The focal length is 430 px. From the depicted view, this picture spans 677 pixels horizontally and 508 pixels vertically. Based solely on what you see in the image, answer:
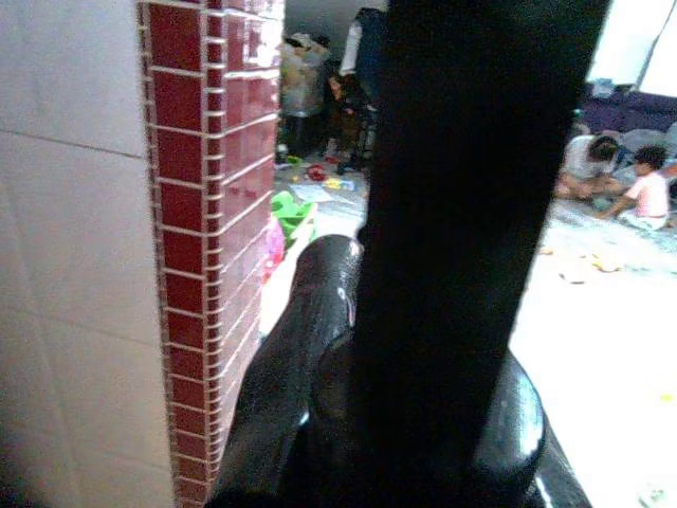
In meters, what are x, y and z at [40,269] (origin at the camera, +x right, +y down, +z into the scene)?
(-0.367, 0.019, 0.527)

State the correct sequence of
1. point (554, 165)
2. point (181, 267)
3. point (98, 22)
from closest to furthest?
1. point (554, 165)
2. point (98, 22)
3. point (181, 267)

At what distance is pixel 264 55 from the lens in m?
0.47

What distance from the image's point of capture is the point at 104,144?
0.43m

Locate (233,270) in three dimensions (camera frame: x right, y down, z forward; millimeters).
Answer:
(-125, 20, 502)

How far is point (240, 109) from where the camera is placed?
43.5 centimetres

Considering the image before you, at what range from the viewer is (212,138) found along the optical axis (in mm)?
400

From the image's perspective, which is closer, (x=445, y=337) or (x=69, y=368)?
(x=445, y=337)

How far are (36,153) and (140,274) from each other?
0.540 ft

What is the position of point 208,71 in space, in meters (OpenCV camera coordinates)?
(-0.115, -0.158, 0.375)

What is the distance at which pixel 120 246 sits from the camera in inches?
18.84

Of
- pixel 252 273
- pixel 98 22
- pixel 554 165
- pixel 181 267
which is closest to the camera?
pixel 554 165

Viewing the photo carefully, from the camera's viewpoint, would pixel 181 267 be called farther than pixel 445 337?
Yes

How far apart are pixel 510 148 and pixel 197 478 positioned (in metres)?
0.70

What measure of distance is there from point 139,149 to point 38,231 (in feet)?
0.62

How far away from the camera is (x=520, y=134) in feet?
0.16

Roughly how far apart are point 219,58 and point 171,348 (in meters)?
0.34

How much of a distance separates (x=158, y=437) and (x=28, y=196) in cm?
35.7

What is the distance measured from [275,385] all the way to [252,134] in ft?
1.48

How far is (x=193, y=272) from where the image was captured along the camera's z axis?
46.5 centimetres

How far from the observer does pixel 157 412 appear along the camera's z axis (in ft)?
1.91

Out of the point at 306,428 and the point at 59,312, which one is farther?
the point at 59,312

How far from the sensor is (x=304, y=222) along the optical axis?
1.03m
